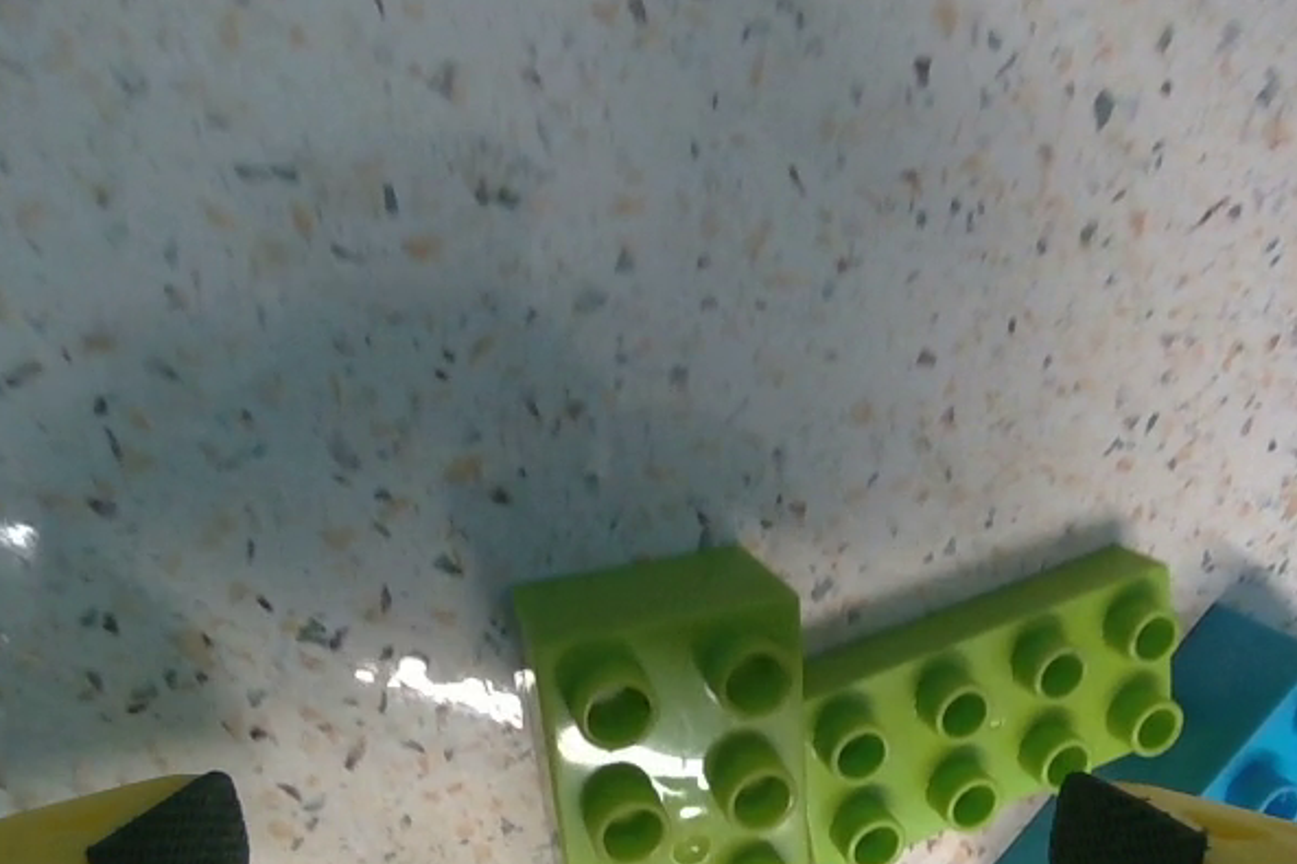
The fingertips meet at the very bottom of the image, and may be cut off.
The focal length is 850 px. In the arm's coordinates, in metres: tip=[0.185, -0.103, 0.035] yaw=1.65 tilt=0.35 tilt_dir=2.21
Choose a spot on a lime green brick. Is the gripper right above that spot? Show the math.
Lime green brick: at (668, 663)
Where the gripper would land: (635, 797)
Gap right in the image ≈ 0.005 m
Gap up in the image ≈ 0.016 m
Image right, in the arm's axes = (cos(yaw), sin(yaw)) = (cos(1.65), sin(1.65)) = (-0.079, 0.997)
Image up, in the arm's axes = (-sin(yaw), cos(yaw)) = (-0.997, -0.079)
Move = gap right × image right + gap up × image up = 0.005 × (-0.079, 0.997) + 0.016 × (-0.997, -0.079) = (-0.016, 0.004) m
Goal = tip + move = (0.185, -0.103) + (-0.016, 0.004) = (0.169, -0.099) m
Distance to move = √((-0.016)² + 0.004²) = 0.016 m
Lined up (within 0.02 m)? 0.016 < 0.02, so yes
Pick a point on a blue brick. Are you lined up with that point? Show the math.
Blue brick: at (1256, 687)
Where the gripper would land: (635, 797)
Gap right in the image ≈ 0.102 m
Gap up in the image ≈ -0.004 m
Image right, in the arm's axes = (cos(yaw), sin(yaw)) = (cos(1.65), sin(1.65)) = (-0.079, 0.997)
Image up, in the arm's axes = (-sin(yaw), cos(yaw)) = (-0.997, -0.079)
Move = gap right × image right + gap up × image up = 0.102 × (-0.079, 0.997) + (-0.004) × (-0.997, -0.079) = (-0.004, 0.102) m
Goal = tip + move = (0.185, -0.103) + (-0.004, 0.102) = (0.181, -0.001) m
Distance to move = √((-0.004)² + 0.102²) = 0.102 m
Lined up (within 0.02 m)? 0.102 ≥ 0.02, so no
